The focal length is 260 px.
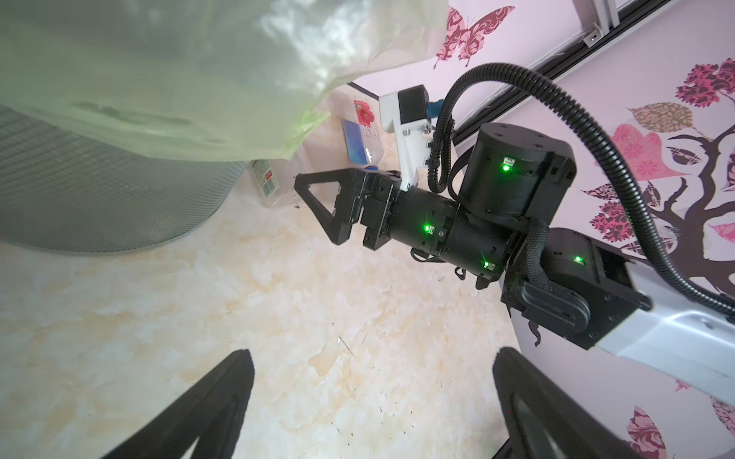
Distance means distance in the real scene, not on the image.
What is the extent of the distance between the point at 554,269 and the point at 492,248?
4.5cm

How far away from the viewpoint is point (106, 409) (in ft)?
0.64

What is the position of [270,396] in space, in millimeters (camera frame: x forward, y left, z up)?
(267, 106, -174)

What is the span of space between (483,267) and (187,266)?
0.29m

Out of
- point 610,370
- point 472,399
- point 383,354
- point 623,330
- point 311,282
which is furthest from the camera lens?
point 610,370

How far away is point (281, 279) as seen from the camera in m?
0.32

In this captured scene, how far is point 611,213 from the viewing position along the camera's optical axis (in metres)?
0.59

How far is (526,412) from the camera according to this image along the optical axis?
3.15 inches

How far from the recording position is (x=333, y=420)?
0.30 m

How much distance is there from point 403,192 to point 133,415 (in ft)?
0.93

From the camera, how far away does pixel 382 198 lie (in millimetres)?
229

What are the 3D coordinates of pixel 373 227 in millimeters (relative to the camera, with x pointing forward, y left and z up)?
(234, -2, -8)

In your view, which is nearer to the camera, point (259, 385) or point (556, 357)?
point (259, 385)

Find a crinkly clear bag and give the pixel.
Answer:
(159, 79)

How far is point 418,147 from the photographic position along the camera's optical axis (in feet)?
0.83

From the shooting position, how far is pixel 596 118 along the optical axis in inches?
24.48

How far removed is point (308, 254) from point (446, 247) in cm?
19.8

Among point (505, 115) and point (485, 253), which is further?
point (505, 115)
